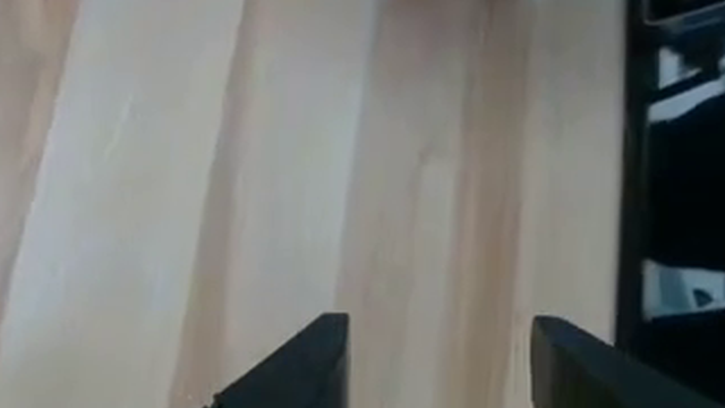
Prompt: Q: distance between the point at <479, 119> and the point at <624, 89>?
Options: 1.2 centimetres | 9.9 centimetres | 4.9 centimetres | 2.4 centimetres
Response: 9.9 centimetres

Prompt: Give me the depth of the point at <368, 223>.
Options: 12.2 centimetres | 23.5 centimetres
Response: 23.5 centimetres

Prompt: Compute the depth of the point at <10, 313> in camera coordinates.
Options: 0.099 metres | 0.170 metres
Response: 0.170 metres

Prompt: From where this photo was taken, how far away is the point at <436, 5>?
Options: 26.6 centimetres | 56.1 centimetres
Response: 26.6 centimetres

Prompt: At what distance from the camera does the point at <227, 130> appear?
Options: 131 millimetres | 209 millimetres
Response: 209 millimetres

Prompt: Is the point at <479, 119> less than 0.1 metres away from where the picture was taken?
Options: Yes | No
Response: No

